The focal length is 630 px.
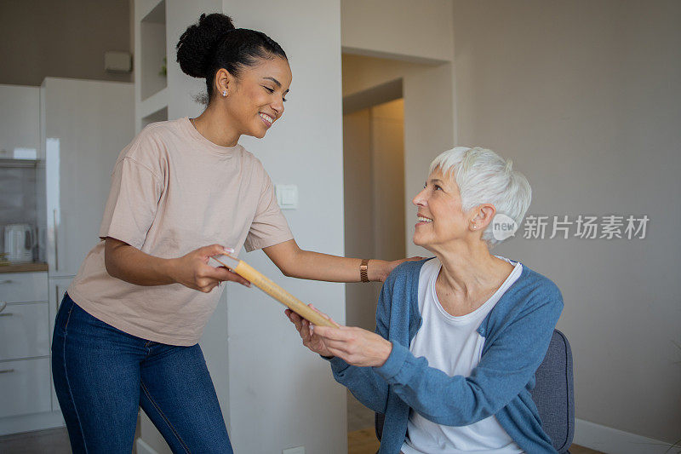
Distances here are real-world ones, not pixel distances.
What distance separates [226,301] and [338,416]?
0.75 meters

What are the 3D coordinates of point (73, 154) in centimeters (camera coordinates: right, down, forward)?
(-181, -49, 424)

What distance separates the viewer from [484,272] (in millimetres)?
1608

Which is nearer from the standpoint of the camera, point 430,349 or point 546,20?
point 430,349

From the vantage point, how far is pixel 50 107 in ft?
13.7

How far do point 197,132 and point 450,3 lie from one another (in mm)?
3288

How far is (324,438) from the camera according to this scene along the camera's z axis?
2.71m

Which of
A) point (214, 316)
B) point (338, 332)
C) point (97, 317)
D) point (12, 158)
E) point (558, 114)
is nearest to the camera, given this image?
point (338, 332)

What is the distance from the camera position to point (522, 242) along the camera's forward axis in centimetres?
397

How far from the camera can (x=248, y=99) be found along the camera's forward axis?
65.4 inches

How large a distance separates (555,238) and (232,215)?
255 centimetres

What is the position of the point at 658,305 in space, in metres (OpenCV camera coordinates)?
(1.61, 0.40, 3.16)

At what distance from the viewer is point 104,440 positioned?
1.54m

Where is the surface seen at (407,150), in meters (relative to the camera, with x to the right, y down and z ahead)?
(0.51, -0.59, 4.82)

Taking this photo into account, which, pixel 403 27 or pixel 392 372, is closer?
pixel 392 372

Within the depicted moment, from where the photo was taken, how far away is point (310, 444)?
2.68 metres

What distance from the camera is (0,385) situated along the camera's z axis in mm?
3936

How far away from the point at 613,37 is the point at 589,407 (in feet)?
6.70

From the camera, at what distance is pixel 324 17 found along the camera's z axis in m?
2.75

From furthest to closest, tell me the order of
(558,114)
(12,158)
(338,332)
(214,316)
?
(12,158), (558,114), (214,316), (338,332)

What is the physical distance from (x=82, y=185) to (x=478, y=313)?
346 cm

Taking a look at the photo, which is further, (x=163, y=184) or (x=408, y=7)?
(x=408, y=7)

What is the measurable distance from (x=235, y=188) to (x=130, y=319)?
0.45 m
